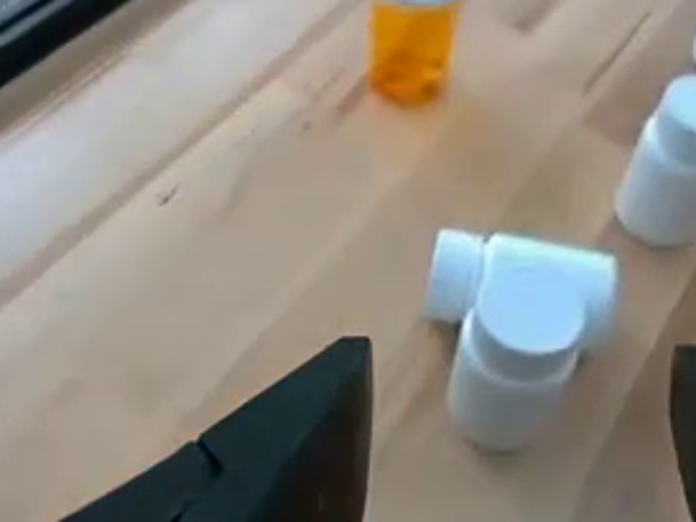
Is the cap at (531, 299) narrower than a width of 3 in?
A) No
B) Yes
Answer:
B
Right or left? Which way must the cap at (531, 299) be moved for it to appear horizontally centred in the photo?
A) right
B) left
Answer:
B
